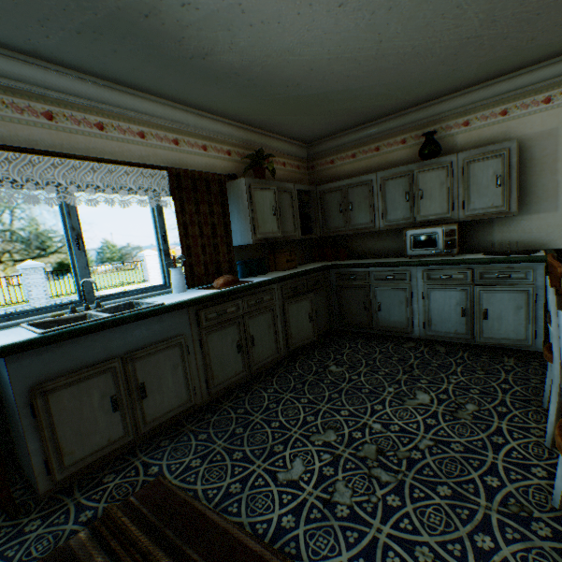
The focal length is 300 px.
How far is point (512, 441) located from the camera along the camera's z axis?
2060mm

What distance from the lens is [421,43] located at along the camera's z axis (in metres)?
2.77

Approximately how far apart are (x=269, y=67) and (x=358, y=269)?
2.77 meters

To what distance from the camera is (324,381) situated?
327 centimetres

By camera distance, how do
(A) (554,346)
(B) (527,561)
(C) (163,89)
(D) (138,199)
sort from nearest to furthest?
(B) (527,561)
(A) (554,346)
(C) (163,89)
(D) (138,199)

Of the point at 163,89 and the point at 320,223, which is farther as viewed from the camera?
the point at 320,223

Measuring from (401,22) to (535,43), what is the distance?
160 centimetres

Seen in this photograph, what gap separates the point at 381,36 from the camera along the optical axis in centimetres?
261

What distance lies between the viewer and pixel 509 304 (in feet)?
11.0

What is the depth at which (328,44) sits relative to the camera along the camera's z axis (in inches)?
104

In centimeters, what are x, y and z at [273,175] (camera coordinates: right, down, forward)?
(-11, -156, 448)

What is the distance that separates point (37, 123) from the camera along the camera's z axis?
2.57m

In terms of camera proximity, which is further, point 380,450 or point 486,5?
point 486,5

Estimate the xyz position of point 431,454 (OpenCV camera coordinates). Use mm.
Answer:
(1044, 1207, 2028)

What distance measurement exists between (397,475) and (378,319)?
2722 mm

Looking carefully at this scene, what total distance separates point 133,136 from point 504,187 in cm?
417

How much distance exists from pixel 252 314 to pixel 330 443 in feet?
5.38

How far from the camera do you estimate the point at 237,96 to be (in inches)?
134

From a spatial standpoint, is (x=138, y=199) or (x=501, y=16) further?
(x=138, y=199)

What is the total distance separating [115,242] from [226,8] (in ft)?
236

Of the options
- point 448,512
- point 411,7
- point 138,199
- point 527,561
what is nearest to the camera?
point 527,561

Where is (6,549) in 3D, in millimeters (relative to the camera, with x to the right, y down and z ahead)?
(-1573, 1539, 1698)

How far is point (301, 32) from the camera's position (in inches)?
96.9
